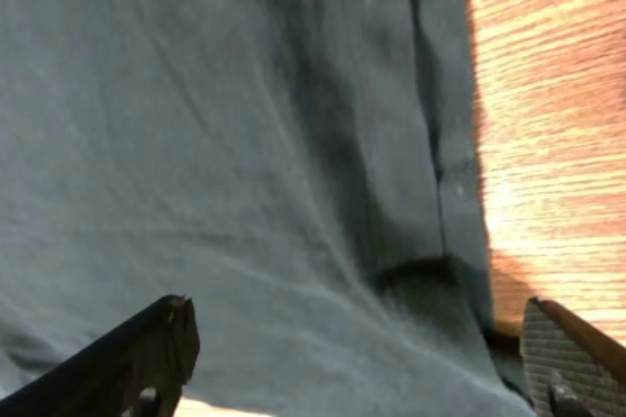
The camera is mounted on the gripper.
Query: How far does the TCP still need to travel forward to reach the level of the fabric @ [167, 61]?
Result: 0.111 m.
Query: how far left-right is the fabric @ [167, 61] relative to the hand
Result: 0.072 m left.
